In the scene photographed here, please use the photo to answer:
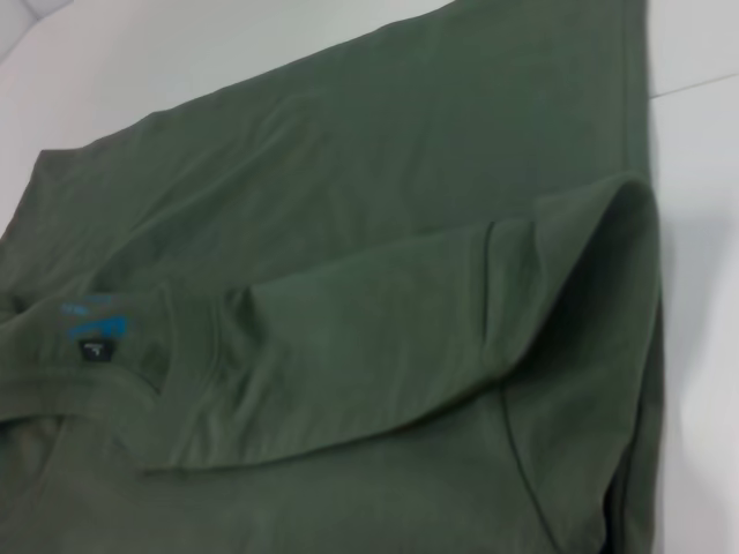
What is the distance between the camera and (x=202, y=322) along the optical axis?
38.1 centimetres

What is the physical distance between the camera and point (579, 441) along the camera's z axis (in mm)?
238

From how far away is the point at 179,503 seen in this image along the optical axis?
307mm

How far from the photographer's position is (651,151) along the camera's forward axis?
306mm

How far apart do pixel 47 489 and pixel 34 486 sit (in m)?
0.013

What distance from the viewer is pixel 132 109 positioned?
669 millimetres

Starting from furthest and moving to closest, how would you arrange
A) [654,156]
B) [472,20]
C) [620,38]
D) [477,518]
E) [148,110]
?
[148,110] > [472,20] > [620,38] > [654,156] > [477,518]

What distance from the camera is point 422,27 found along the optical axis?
0.490 meters

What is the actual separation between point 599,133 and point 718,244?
0.304 feet

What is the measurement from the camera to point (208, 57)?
66.2 centimetres

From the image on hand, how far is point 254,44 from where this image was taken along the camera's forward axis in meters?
0.625

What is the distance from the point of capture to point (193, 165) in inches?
20.68

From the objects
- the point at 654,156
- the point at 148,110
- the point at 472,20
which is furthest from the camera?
the point at 148,110

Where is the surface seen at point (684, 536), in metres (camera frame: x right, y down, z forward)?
(0.088, 0.073, 0.202)

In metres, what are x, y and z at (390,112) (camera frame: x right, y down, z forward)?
(0.010, -0.105, 0.436)

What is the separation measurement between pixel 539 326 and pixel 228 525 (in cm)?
14.8

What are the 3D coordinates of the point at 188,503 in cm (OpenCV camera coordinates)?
(-8.1, 9.6, 30.4)

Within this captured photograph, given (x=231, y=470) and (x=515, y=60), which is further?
(x=515, y=60)

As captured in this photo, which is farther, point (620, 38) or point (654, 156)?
point (620, 38)

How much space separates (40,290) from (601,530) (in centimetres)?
43.2

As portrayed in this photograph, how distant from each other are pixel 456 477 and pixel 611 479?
52 millimetres

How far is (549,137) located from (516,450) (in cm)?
16.8

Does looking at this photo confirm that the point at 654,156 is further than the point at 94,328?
No
